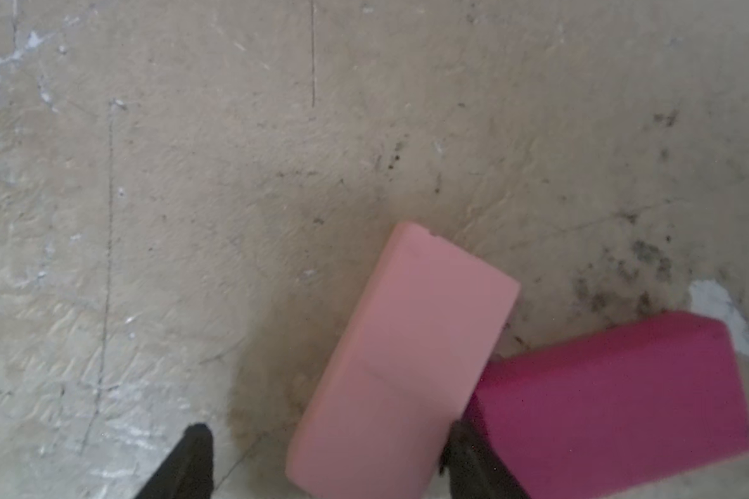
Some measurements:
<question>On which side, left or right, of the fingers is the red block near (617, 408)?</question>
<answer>right</answer>
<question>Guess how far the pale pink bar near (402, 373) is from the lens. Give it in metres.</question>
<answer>0.10</answer>
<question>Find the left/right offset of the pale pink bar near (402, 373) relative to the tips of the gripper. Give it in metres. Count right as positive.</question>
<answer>0.02</answer>
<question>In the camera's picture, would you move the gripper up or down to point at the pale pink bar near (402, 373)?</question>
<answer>up</answer>
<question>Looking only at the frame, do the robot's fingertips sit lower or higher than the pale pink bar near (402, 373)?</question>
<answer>lower</answer>
